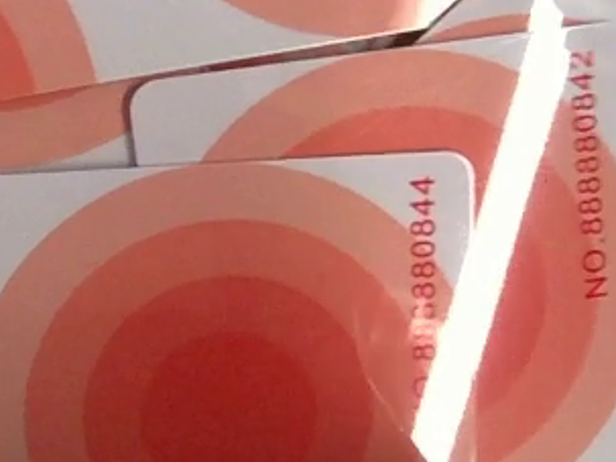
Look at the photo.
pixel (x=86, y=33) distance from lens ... 0.088 metres
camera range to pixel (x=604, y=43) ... 0.101 metres
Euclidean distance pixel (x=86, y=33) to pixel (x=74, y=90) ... 0.006 metres
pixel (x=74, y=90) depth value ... 0.089 metres
